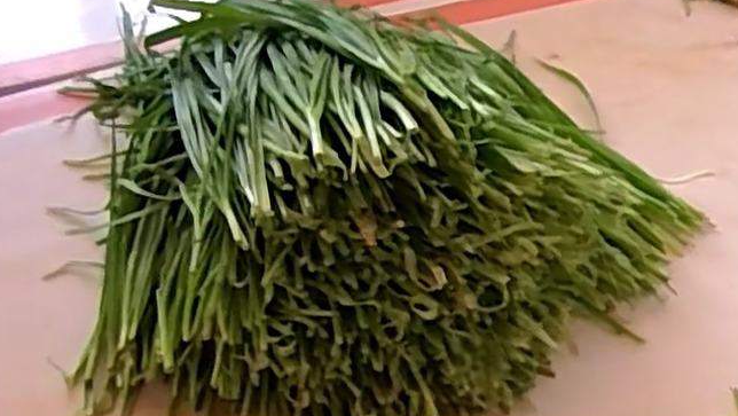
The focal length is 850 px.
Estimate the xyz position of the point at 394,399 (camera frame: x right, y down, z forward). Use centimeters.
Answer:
(1.1, 8.3, 37.5)

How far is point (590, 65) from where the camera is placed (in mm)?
647

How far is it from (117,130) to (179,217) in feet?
0.47

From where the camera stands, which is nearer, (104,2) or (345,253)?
(345,253)

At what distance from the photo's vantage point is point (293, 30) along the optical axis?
43.8 cm

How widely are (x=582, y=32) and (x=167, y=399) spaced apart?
439mm

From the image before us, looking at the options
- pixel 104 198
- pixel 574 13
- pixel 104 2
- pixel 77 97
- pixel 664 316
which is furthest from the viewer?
pixel 104 2

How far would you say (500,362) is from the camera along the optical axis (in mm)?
392

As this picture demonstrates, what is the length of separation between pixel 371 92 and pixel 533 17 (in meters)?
0.36

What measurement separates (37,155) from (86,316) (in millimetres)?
144

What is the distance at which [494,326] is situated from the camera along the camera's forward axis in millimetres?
396

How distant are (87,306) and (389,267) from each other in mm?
179

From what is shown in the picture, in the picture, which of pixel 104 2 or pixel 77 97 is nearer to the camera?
pixel 77 97

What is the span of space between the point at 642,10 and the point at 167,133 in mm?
432

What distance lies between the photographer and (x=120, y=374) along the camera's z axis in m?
0.40

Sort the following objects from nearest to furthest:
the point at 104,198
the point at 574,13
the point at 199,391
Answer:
1. the point at 199,391
2. the point at 104,198
3. the point at 574,13

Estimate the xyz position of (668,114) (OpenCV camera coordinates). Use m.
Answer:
(0.216, -0.068, 0.606)

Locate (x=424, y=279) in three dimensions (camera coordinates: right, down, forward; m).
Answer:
(0.024, 0.031, 0.370)

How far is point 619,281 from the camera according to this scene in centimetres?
45.0

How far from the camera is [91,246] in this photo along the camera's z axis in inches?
18.79

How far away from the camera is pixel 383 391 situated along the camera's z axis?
0.37m

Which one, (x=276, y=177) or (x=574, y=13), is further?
(x=574, y=13)

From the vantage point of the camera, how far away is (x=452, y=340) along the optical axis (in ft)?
1.25
